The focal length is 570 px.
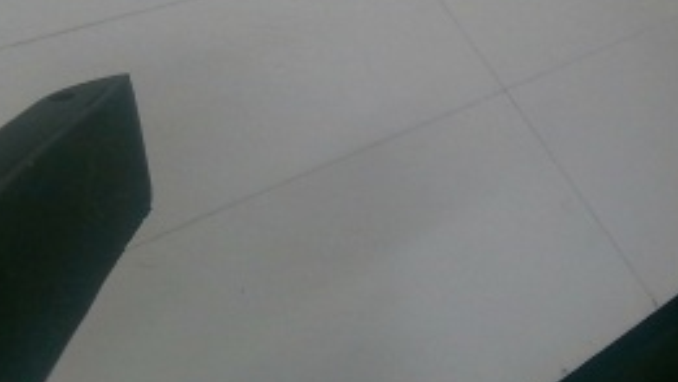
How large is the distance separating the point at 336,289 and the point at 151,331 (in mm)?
60

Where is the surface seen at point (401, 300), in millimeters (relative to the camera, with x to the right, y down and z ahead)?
(22, 38, 199)

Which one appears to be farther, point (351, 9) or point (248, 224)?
point (351, 9)

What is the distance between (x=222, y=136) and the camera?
0.704 feet

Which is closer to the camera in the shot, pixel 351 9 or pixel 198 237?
pixel 198 237

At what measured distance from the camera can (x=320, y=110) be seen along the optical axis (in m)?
0.23

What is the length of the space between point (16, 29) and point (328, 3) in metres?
0.12

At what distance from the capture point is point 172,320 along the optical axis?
0.610 ft

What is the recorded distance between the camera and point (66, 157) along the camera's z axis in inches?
2.88

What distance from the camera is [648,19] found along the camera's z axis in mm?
276

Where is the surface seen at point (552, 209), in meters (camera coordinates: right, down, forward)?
(0.086, 0.007, 0.223)

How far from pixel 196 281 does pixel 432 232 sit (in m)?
0.09

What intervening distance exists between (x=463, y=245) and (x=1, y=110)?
172mm

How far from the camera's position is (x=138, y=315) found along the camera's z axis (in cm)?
18.5

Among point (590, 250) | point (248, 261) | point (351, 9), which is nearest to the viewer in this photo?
point (248, 261)

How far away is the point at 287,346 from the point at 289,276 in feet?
0.07

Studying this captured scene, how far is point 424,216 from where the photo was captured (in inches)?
8.41

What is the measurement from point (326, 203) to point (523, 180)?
8.2 cm

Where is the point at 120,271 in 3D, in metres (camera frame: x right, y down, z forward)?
(-0.070, 0.026, 0.190)

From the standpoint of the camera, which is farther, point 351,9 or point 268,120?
point 351,9

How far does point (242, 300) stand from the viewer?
0.19 metres

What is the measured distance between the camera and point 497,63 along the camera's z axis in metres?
0.25

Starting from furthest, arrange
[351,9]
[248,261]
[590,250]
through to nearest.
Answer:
[351,9] > [590,250] > [248,261]
